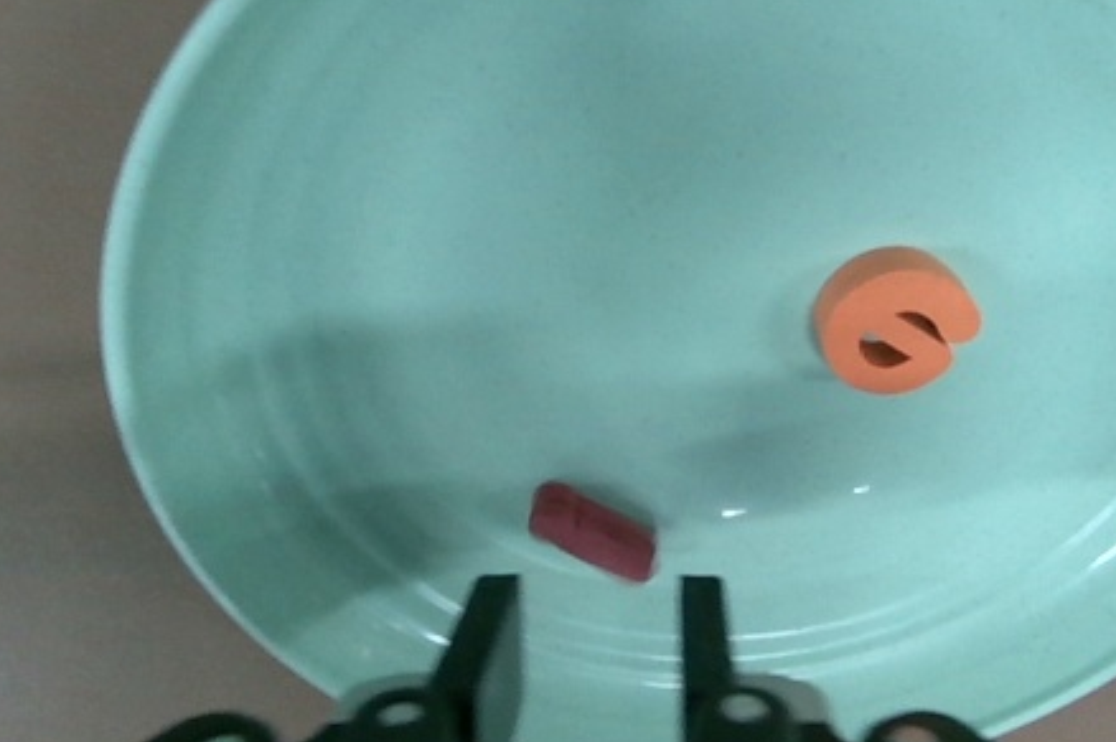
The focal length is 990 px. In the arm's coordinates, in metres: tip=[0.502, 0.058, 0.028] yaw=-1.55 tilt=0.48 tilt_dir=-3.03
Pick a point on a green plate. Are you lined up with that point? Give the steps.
Green plate: pixel (507, 166)
Spot straight below the gripper: (596, 533)
Error right in the picture ~ -0.011 m
Error up in the picture ~ 0.071 m
Picture right, in the arm's axes = (cos(yaw), sin(yaw)) = (cos(-1.55), sin(-1.55)) = (0.021, -1.000)
Picture up, in the arm's axes = (-sin(yaw), cos(yaw)) = (1.000, 0.021)
Move = error right * picture right + error up * picture up = -0.011 * (0.021, -1.000) + 0.071 * (1.000, 0.021) = (0.071, 0.012) m
Target = tip + move = (0.502, 0.058) + (0.071, 0.012) = (0.573, 0.070) m
Length of the move = sqrt(0.071**2 + 0.012**2) = 0.072 m
Lined up (within 0.02 m)? 0.072 >= 0.02, so no
